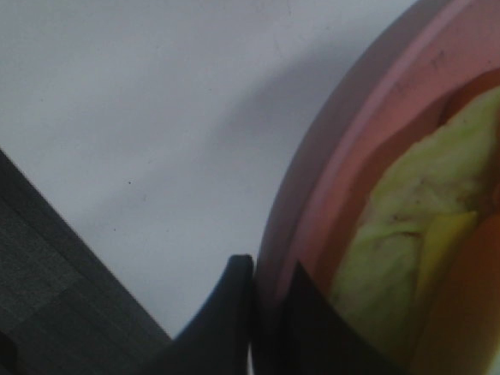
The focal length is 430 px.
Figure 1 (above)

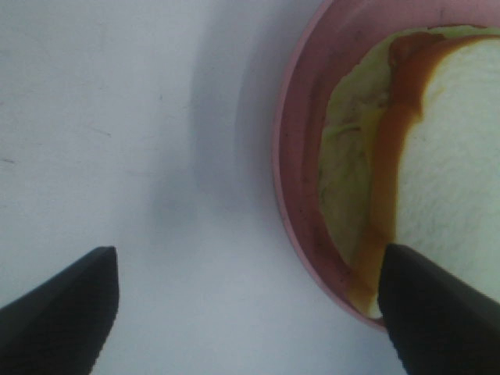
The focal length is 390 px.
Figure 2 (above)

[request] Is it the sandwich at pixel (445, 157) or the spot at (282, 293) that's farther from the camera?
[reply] The spot at (282, 293).
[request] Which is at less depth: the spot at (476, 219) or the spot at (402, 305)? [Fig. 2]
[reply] The spot at (402, 305).
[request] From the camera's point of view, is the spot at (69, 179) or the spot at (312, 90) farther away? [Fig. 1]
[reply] The spot at (312, 90).
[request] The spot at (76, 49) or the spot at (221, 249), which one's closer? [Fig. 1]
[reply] The spot at (76, 49).
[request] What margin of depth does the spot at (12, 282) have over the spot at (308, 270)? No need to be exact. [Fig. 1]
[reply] 95cm.
